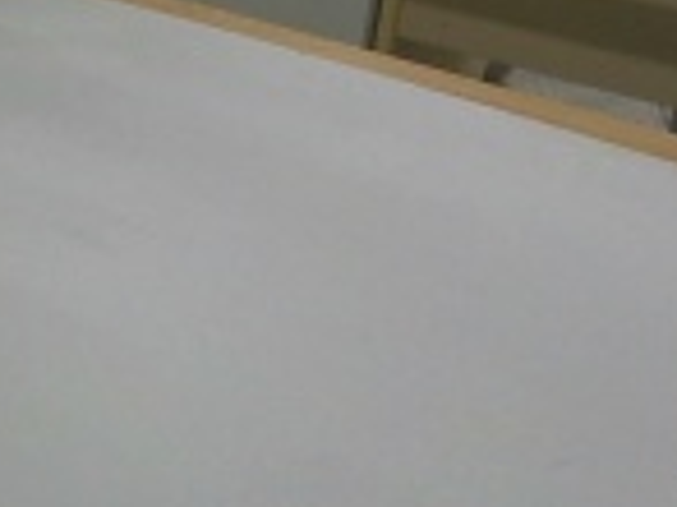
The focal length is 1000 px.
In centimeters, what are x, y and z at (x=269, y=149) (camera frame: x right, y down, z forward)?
(-2.7, -4.0, 38.6)

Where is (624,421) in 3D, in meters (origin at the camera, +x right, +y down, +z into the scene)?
(0.069, 0.042, 0.270)

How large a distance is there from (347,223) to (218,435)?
0.405ft

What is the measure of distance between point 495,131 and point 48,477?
0.913 feet

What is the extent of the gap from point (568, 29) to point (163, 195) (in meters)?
1.241

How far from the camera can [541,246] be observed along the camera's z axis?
0.349 m

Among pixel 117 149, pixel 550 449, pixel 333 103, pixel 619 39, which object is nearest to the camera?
pixel 550 449

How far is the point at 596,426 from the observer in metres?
0.267

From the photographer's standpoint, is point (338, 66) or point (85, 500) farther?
point (338, 66)

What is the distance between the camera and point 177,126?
390 mm

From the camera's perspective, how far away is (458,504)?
0.756 ft

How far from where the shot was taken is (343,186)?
0.365m

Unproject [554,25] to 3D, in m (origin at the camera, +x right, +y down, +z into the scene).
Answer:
(0.297, -0.324, 1.489)

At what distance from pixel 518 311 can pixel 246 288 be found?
80 mm

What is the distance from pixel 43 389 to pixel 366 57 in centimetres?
35.8

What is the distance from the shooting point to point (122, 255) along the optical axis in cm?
29.6

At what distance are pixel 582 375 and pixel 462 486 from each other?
0.063 meters

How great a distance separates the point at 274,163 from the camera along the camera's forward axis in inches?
14.77

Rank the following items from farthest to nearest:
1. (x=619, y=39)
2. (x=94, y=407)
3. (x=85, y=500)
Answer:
(x=619, y=39), (x=94, y=407), (x=85, y=500)

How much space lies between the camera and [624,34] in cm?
145.4

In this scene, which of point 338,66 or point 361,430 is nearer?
point 361,430

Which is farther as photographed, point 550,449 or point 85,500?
point 550,449

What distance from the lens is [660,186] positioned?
1.346 ft
